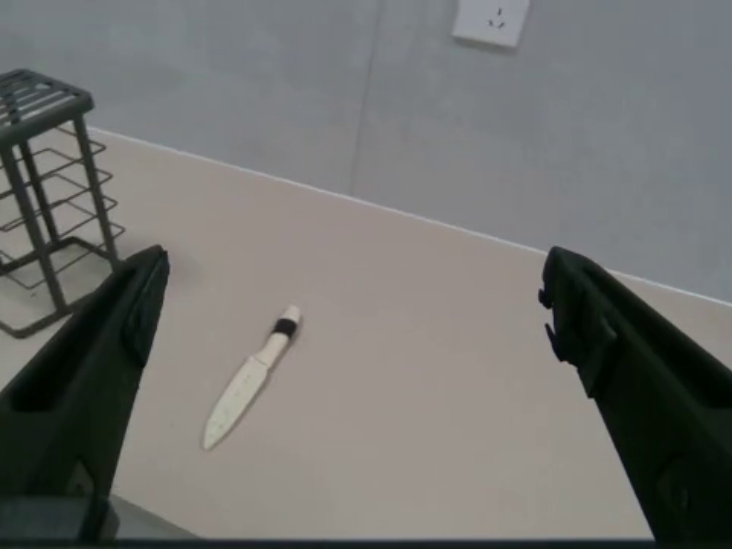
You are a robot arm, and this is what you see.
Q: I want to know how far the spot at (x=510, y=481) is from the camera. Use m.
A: 0.428 meters.
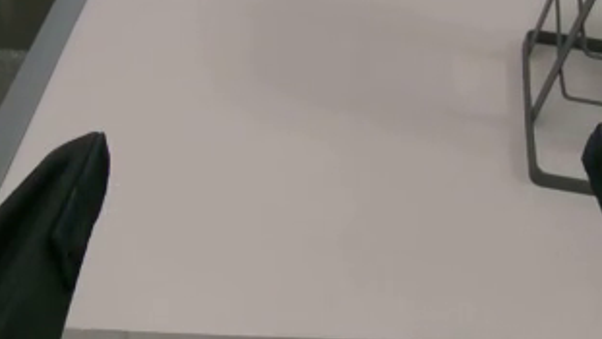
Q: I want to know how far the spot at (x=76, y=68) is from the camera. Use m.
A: 0.451 meters.
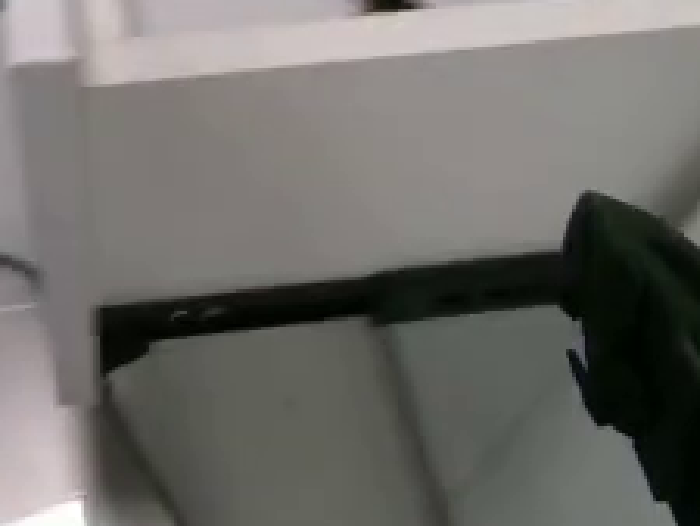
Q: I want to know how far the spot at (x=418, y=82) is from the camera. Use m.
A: 0.326 meters.
